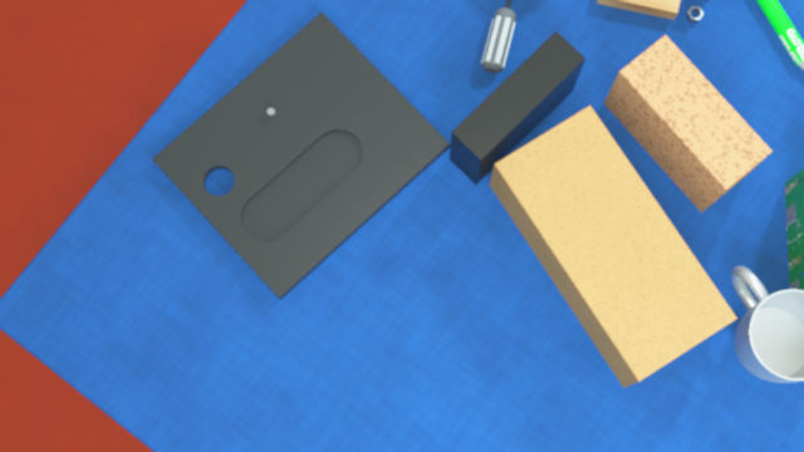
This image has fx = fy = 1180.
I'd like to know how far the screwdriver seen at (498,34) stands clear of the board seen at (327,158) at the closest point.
6.9 centimeters

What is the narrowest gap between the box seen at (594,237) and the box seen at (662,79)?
3.3 centimeters

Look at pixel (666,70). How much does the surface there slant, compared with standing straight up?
90 degrees

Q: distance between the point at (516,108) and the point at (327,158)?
18.1 centimeters

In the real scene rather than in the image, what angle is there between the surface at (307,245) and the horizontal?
0 degrees

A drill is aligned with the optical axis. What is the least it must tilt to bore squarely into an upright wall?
78 degrees

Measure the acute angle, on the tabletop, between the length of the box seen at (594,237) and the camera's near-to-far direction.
27 degrees

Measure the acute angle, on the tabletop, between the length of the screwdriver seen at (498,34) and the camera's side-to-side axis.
75 degrees

